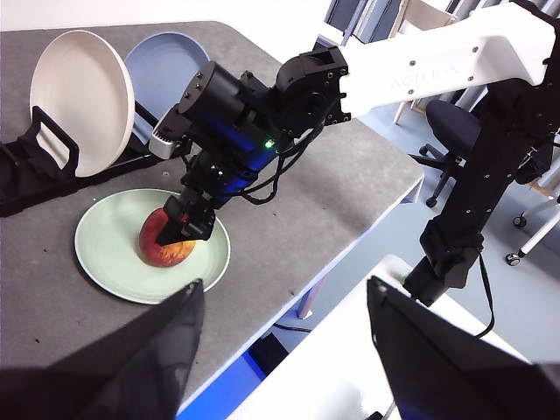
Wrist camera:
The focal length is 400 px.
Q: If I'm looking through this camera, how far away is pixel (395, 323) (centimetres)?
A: About 11.0 cm.
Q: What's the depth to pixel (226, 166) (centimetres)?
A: About 43.1 cm.
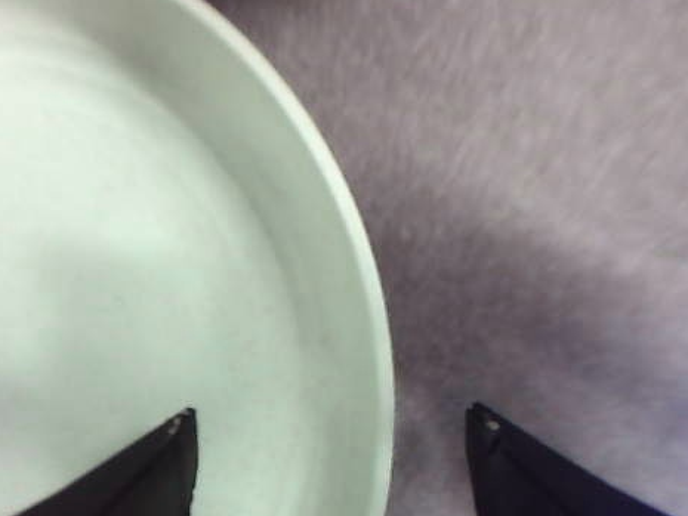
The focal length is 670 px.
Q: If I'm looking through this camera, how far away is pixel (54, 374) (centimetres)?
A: About 16.9 cm.
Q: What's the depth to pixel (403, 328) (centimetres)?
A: About 16.3 cm.
